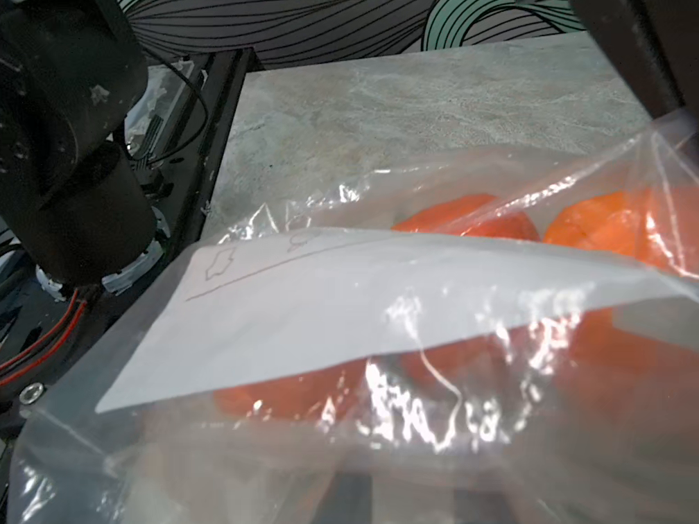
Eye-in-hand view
Depth reading at the surface at (x=64, y=57)? I need it in mm. Digits only.
201
Tell me how far into the scene the surface at (x=347, y=6) sits, measured from the camera. I need it in mm. Digits only.
499
From the camera, how far is the surface at (x=492, y=468)? I need it in mm. Digits only.
126
Please tell me the depth of the surface at (x=329, y=30) as seen from the camera. I need it in mm. Digits only.
515
